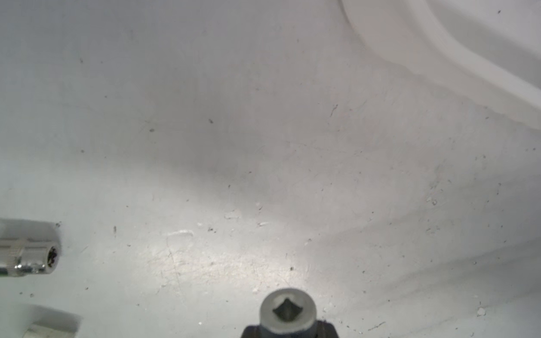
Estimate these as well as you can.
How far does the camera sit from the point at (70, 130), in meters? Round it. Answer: About 0.13 meters.
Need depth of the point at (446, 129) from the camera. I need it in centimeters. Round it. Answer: The depth is 17 centimeters.
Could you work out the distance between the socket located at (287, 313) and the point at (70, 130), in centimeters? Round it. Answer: Around 12 centimeters, point to point.
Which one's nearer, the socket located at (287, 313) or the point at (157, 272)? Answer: Looks like the socket located at (287, 313).
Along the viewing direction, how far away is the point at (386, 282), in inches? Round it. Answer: Approximately 8 inches.
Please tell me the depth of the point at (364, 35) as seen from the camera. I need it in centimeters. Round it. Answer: Roughly 15 centimeters from the viewpoint.
